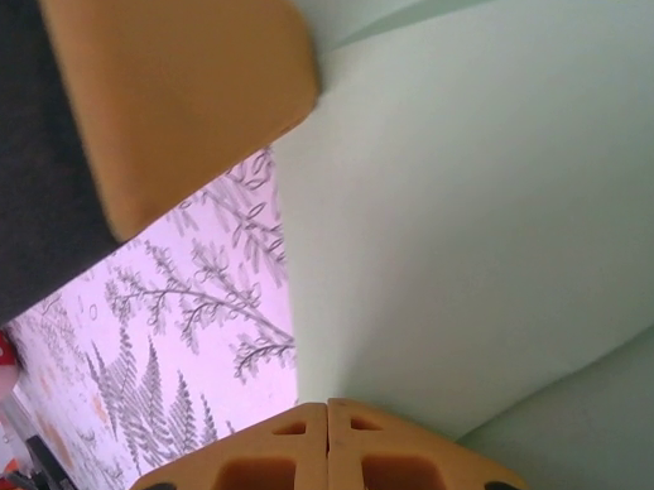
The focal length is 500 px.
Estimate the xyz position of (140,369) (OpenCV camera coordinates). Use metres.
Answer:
(-0.069, 0.046, 0.185)

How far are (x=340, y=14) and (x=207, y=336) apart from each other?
0.09 m

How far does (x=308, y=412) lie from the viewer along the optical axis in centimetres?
8.5

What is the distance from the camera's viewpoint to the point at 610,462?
0.213 feet

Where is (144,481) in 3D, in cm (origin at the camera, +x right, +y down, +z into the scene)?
(-2.4, 3.1, 6.4)

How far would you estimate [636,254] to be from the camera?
0.06m

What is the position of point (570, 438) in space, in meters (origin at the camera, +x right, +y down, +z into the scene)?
(0.033, 0.027, 0.068)

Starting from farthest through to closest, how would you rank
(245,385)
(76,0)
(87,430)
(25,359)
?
(25,359)
(87,430)
(245,385)
(76,0)

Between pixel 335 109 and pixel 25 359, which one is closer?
pixel 335 109

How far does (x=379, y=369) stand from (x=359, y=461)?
22 millimetres

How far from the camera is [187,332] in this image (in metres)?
0.14

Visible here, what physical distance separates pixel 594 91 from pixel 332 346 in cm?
6.4

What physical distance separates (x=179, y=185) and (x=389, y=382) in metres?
0.05

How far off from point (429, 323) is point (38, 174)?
0.185 feet

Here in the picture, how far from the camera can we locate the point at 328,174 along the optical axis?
84mm

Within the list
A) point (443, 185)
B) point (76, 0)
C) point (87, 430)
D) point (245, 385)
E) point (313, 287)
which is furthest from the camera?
point (87, 430)

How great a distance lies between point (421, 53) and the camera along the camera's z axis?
6.5cm

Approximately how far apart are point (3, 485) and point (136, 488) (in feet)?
2.54

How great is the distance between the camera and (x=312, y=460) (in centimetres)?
7.0

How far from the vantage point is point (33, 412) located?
1.336 ft

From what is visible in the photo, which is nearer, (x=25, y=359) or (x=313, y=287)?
(x=313, y=287)

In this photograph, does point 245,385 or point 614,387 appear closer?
point 614,387

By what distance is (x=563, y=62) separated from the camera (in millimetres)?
54
